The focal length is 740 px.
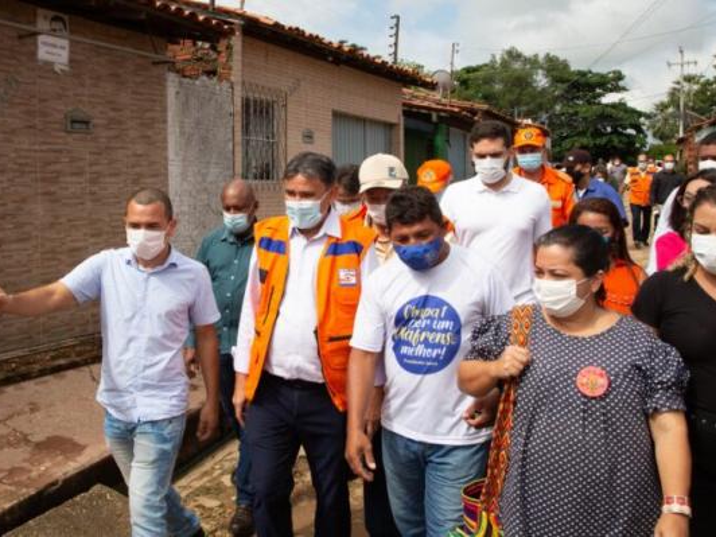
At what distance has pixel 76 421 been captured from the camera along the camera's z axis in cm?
542

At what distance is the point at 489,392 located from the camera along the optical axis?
2.60 metres

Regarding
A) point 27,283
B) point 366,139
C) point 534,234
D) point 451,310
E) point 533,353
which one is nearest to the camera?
point 533,353

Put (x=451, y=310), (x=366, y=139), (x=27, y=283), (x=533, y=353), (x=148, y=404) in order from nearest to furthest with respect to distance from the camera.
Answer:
(x=533, y=353) → (x=451, y=310) → (x=148, y=404) → (x=27, y=283) → (x=366, y=139)

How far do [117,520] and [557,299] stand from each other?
3007 millimetres

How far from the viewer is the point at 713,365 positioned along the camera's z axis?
8.10 feet

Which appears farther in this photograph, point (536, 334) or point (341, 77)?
point (341, 77)

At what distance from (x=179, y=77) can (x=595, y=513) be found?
701cm

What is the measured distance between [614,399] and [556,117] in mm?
54285

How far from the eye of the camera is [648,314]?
8.71 feet

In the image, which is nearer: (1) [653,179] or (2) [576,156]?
(2) [576,156]

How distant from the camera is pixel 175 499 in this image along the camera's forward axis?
3866 mm

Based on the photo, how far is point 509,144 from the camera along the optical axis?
14.6 ft

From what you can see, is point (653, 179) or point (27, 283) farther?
point (653, 179)

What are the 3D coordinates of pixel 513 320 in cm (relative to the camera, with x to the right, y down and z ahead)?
(52, 18, 249)

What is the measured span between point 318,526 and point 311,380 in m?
0.72

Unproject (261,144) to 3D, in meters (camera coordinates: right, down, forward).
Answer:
(-1.29, -1.66, 9.99)

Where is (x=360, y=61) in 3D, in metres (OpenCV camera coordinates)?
(0.03, -3.32, 11.93)

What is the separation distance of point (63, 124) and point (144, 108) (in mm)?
1066

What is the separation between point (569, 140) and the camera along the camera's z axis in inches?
1990

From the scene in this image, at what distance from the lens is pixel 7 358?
608 cm

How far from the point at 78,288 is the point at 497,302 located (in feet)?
6.15

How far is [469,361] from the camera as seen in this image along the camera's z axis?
2563 millimetres
